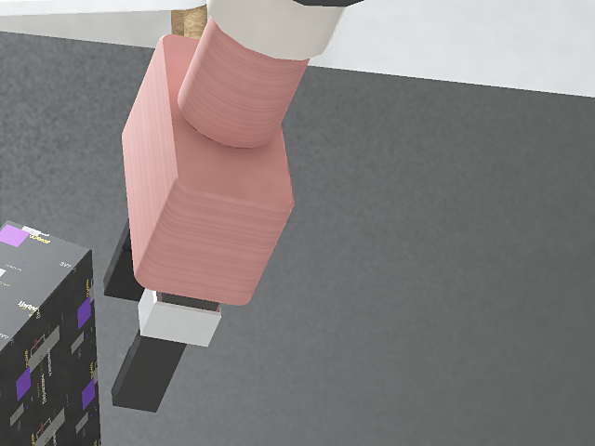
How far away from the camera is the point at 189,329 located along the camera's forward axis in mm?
955

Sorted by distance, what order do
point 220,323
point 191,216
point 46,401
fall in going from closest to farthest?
point 191,216 < point 46,401 < point 220,323

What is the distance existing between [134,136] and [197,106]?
0.220 ft

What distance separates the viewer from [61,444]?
1.338 metres

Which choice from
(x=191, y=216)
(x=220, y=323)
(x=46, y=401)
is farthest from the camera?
(x=220, y=323)

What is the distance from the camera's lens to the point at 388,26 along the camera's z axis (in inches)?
133.99

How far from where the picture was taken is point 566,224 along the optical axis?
5.438 ft

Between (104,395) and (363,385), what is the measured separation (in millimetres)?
174

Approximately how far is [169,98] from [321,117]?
2.652ft

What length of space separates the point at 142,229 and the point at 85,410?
0.433m

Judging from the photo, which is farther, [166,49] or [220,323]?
[220,323]

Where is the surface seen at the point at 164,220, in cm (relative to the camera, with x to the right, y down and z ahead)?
(-5.4, -0.1, 91.5)

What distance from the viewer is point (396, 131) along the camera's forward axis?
1737mm

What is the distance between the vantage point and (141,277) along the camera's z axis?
93.4 centimetres

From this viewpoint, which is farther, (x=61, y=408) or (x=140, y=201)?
(x=61, y=408)

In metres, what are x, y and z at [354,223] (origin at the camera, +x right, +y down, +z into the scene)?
(0.042, 0.000, 1.653)

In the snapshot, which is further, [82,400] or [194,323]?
[82,400]

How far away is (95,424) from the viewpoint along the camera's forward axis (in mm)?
1375

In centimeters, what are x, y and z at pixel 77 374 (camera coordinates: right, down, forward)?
(-12.9, 8.9, 132.7)

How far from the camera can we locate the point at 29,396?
4.182 ft

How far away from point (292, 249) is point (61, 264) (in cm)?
37.3

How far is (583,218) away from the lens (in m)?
1.663

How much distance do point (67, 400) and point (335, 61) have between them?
6.709ft
